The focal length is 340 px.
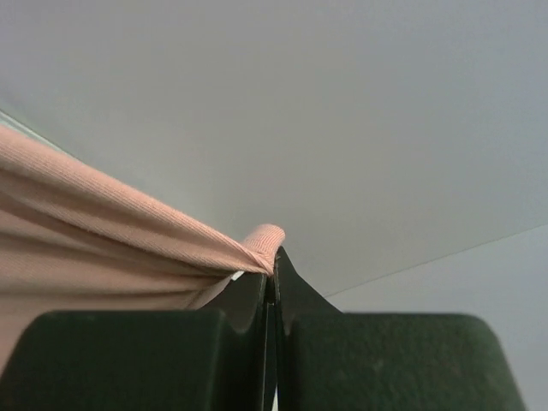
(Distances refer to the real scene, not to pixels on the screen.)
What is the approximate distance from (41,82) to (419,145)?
1.759ft

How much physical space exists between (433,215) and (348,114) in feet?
0.709

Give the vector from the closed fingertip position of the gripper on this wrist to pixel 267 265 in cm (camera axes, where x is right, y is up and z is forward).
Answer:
(-0.1, 0.0, -3.3)

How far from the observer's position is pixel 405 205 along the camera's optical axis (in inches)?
19.78

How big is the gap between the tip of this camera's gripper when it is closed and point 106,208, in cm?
7.0

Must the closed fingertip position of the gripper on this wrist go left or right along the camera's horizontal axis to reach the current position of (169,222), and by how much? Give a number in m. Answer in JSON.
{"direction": "left", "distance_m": 0.040}

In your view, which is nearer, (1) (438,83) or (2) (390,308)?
(1) (438,83)

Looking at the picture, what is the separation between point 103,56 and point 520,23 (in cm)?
46.8

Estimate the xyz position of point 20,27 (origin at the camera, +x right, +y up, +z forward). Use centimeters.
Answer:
(-32.9, 23.5, 43.1)

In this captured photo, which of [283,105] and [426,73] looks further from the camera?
[283,105]

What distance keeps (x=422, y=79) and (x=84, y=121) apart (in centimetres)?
48.3

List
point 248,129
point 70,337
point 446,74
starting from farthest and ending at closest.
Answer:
point 248,129 > point 446,74 > point 70,337

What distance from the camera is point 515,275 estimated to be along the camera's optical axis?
0.466m

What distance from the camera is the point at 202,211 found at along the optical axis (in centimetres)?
61.1

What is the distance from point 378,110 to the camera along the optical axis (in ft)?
1.318

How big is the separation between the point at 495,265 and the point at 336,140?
30.5 centimetres

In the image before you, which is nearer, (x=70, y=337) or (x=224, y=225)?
(x=70, y=337)

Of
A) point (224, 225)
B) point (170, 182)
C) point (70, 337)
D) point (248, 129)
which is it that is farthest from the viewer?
point (224, 225)

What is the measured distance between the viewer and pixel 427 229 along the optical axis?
1.736ft

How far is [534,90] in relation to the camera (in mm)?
349

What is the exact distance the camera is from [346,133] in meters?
0.434

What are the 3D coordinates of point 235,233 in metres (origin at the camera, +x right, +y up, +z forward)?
(-0.074, -0.046, 0.638)

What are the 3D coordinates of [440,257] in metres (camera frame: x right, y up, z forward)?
(0.284, -0.082, 0.571)

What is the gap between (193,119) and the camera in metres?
0.471

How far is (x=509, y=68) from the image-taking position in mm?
340

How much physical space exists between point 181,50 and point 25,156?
33.7cm

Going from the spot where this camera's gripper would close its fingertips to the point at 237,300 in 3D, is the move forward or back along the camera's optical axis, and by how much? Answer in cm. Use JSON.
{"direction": "back", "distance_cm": 6.3}
